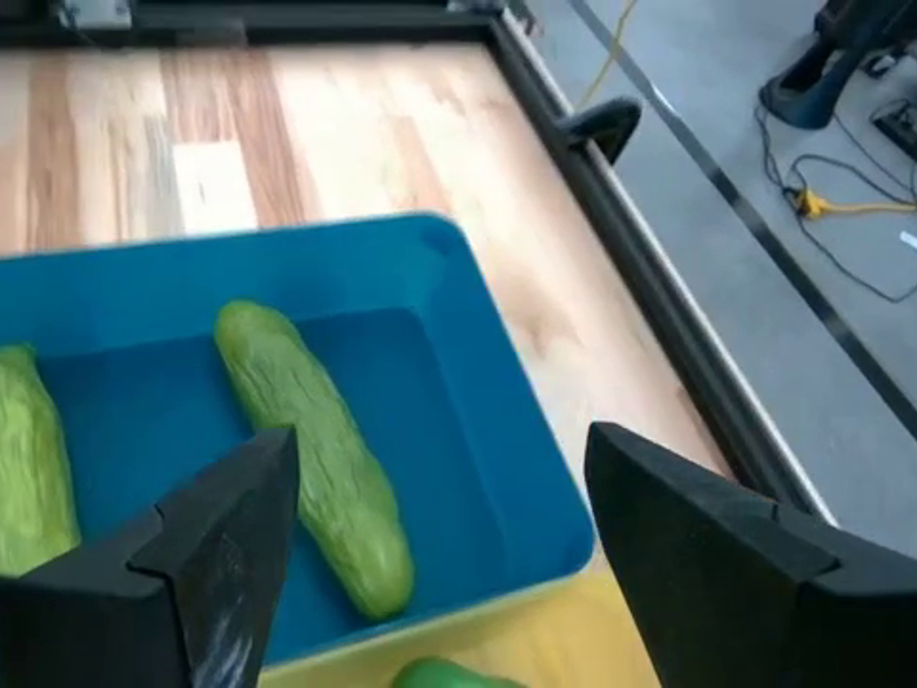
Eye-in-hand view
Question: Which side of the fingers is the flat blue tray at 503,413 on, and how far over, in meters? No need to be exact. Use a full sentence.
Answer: To line the gripper up with the flat blue tray at 503,413, it needs to move 0.05 m right.

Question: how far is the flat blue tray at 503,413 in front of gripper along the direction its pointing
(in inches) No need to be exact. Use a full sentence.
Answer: The gripper's remaining advance to be level with the flat blue tray at 503,413 is 7 in.

